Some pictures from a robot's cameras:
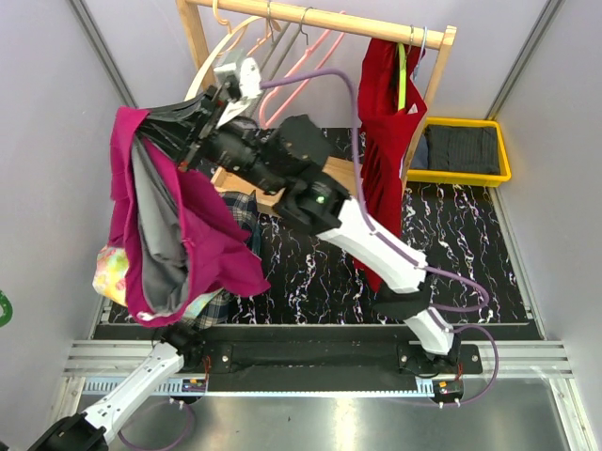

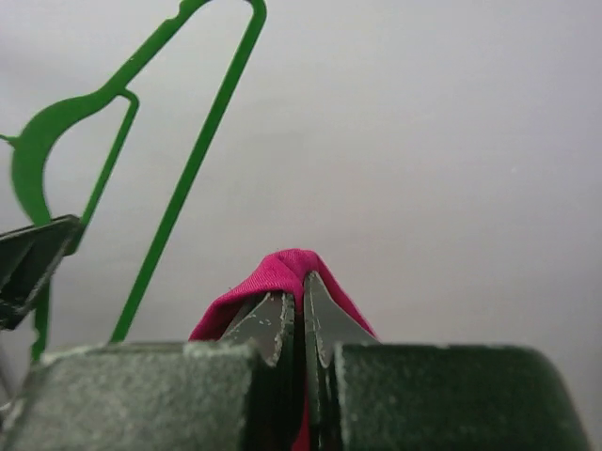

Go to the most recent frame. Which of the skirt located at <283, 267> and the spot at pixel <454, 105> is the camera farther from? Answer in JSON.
{"answer": "spot at pixel <454, 105>"}
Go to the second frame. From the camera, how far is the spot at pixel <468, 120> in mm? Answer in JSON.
{"answer_mm": 540}
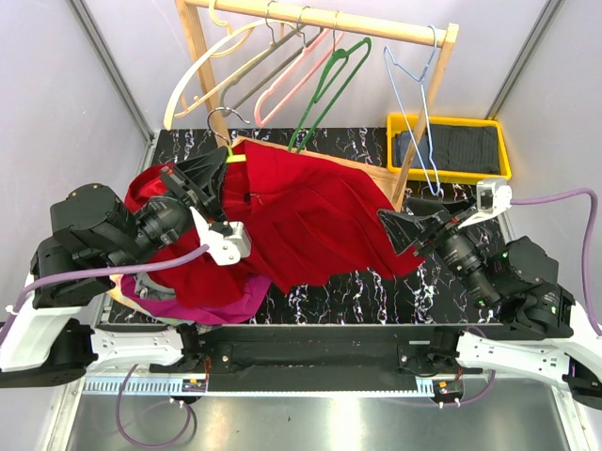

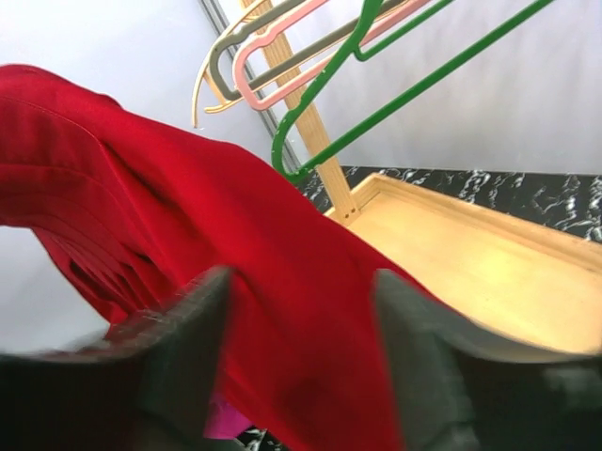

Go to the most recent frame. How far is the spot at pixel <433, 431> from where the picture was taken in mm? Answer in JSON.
{"answer_mm": 86}
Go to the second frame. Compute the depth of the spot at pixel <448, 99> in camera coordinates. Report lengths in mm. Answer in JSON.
{"answer_mm": 529}
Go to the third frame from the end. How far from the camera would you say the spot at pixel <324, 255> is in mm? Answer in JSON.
{"answer_mm": 561}
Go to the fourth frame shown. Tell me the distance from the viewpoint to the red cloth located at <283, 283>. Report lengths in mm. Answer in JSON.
{"answer_mm": 144}
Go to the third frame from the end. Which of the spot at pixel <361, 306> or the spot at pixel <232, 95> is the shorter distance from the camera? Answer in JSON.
{"answer": "spot at pixel <232, 95>"}
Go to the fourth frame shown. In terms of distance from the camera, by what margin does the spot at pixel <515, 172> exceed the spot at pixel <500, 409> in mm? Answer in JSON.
{"answer_mm": 706}
